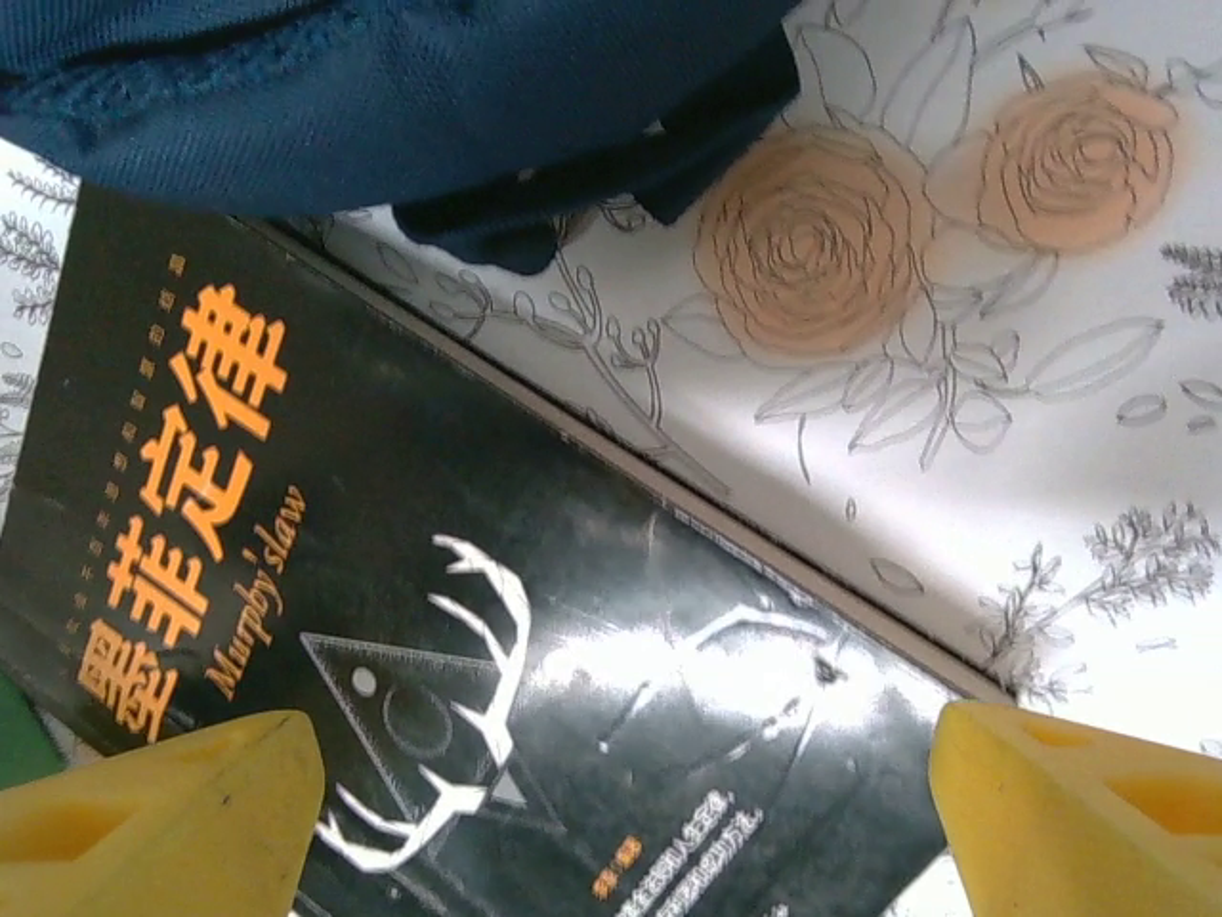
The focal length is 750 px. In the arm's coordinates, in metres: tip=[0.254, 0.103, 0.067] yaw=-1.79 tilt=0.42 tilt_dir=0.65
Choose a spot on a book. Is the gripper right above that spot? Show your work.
Book: pixel (583, 698)
Going straight down, the gripper lands at: (695, 623)
Gap right in the picture: about -0.023 m
Gap up in the picture: about -0.018 m
Picture right, in the arm's axes = (cos(yaw), sin(yaw)) = (cos(-1.79), sin(-1.79)) = (-0.217, -0.976)
Picture up, in the arm's axes = (-sin(yaw), cos(yaw)) = (0.976, -0.217)
Move = gap right * picture right + gap up * picture up = -0.023 * (-0.217, -0.976) + (-0.018) * (0.976, -0.217) = (-0.013, 0.026) m
New position = tip + move = (0.254, 0.103) + (-0.013, 0.026) = (0.241, 0.129) m
Length of the move = sqrt((-0.013)^2 + 0.026^2) = 0.029 m
Lined up (within 0.02 m)? 0.029 >= 0.02, so no
